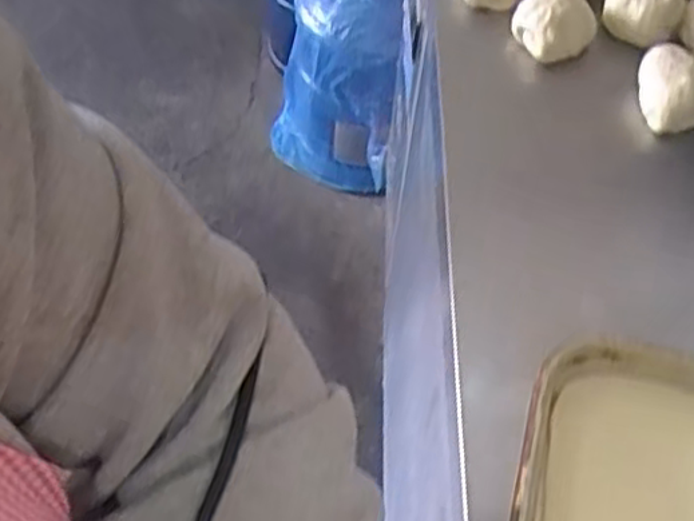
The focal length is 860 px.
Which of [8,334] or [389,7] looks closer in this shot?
[8,334]

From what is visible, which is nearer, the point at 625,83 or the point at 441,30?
the point at 625,83

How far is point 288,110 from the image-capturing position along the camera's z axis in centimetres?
167.3

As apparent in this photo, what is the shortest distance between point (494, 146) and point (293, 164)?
37.28 inches

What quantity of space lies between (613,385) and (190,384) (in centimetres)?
25.3

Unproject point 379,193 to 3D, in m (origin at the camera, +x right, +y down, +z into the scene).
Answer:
(0.061, -0.127, 1.629)

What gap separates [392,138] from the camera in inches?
58.34

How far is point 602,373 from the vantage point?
44.8 centimetres

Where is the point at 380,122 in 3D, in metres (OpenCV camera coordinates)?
(0.057, -0.236, 1.477)

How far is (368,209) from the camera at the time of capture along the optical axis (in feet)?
5.522

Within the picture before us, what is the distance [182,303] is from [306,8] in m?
1.250

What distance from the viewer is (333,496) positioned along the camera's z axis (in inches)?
11.67

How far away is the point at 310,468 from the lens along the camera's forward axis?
29.8cm

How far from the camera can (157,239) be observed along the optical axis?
27.4 centimetres

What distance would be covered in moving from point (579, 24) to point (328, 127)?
889 mm

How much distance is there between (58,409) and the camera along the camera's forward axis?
260 mm

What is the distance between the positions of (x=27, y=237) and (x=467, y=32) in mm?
654

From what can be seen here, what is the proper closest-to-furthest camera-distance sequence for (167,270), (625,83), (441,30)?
(167,270) → (625,83) → (441,30)

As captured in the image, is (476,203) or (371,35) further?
(371,35)

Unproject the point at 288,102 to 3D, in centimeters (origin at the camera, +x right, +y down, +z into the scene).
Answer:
(-11.2, -30.3, 165.5)

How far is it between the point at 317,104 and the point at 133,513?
134.2 centimetres

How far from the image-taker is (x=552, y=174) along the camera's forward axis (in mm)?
821

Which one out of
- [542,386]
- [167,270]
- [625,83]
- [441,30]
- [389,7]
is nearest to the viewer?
[167,270]
